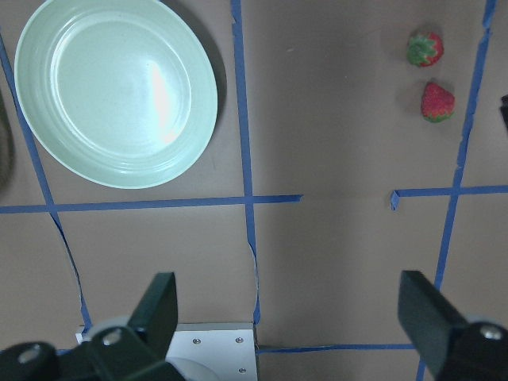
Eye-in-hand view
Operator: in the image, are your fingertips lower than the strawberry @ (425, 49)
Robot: yes
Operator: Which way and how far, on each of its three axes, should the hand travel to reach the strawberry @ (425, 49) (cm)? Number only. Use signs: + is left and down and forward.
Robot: -13.4, -12.6, 20.9
